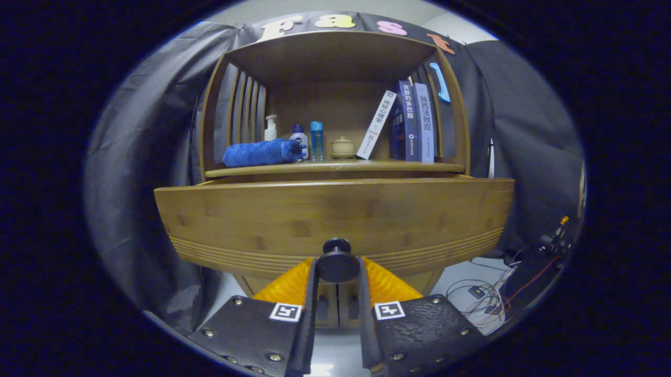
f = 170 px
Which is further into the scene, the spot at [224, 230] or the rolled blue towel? rolled blue towel
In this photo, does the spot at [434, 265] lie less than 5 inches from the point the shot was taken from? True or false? false
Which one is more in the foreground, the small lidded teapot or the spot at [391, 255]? spot at [391, 255]
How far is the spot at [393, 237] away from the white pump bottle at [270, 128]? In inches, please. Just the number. 21.6
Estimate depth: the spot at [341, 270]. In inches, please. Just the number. 5.3
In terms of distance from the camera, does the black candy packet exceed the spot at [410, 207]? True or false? no black candy packet in view
